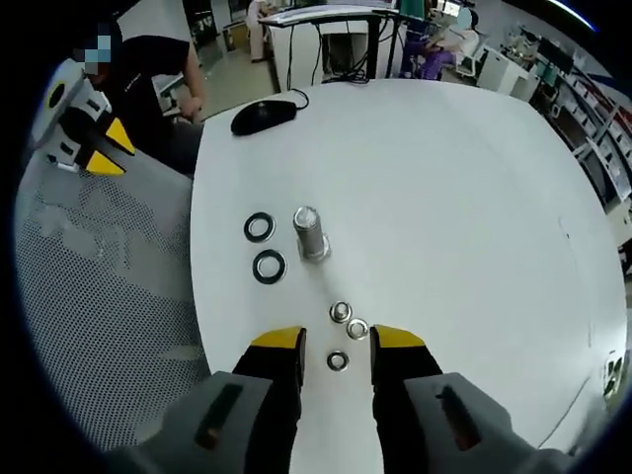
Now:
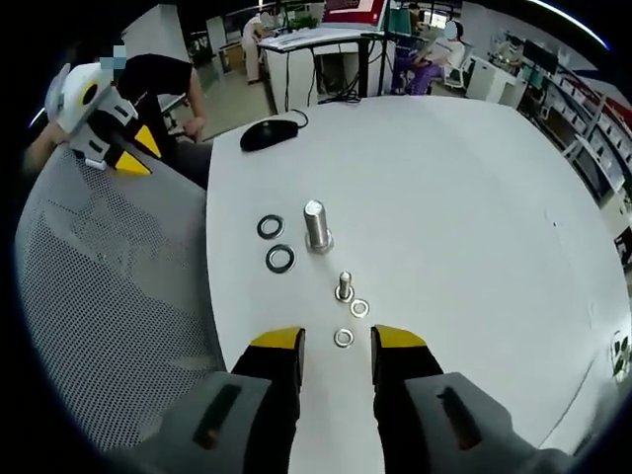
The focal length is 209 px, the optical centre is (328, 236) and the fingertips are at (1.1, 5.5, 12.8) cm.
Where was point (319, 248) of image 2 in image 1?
[314, 257]
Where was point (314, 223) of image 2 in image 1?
[306, 236]
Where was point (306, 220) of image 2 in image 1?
[297, 231]
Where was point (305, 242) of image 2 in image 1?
[298, 249]
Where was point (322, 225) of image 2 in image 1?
[316, 236]
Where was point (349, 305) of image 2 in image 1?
[345, 326]
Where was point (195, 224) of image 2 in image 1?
[180, 217]
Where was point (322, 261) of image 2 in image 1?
[317, 271]
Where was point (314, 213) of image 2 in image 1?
[306, 225]
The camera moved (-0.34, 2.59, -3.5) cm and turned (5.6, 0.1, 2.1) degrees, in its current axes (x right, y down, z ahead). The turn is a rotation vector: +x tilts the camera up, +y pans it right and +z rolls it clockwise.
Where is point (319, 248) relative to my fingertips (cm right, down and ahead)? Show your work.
Match in image 1: (314, 257)
Lens distortion: small
Corrected for the turn = (314, 257) rotated by (-5.6, -0.1, -2.1) degrees = (315, 278)
Shift in y = 278 - 248 = 30 px
Pixels from centre = 278 - 236 = 42 px
Depth = (focal length * move down - pixels from centre * move ahead) / shift = (209 * 2.59 - 42 * (-3.5)) / 30 = (541.31 - (-147)) / 30 = 688.31 / 30 = 22.9 cm
Right of the camera = (x - centre x) * depth / focal length = (319 - 328) * 22.9 / 209 = -1.0 cm
Down from the camera = (y - centre y) * depth / focal length = (248 - 236) * 22.9 / 209 = 1.3 cm
From the fingertips = (right, down, depth) - fingertips = (-1.0, 1.3, 22.9) - (1.1, 5.5, 12.8) = (-2.1, -4.2, 10.1) cm
Would the fingertips close on that exact spot? no
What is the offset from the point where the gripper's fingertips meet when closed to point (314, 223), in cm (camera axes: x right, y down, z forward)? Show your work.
Match in image 1: (306, 236)
Lens distortion: small
Corrected for the turn = (306, 236) rotated by (-5.6, -0.1, -2.1) degrees = (306, 257)
Shift in y = 257 - 223 = 34 px
Pixels from centre = 257 - 236 = 21 px
Depth = (focal length * move down - pixels from centre * move ahead) / shift = (209 * 2.59 - 21 * (-3.5)) / 34 = (541.31 - (-73.5)) / 34 = 614.81 / 34 = 18.1 cm
Right of the camera = (x - centre x) * depth / focal length = (314 - 328) * 18.1 / 209 = -1.2 cm
Down from the camera = (y - centre y) * depth / focal length = (223 - 236) * 18.1 / 209 = -1.1 cm
From the fingertips = (right, down, depth) - fingertips = (-1.2, -1.1, 18.1) - (1.1, 5.5, 12.8) = (-2.3, -6.6, 5.3) cm
Would the fingertips close on that exact spot? no
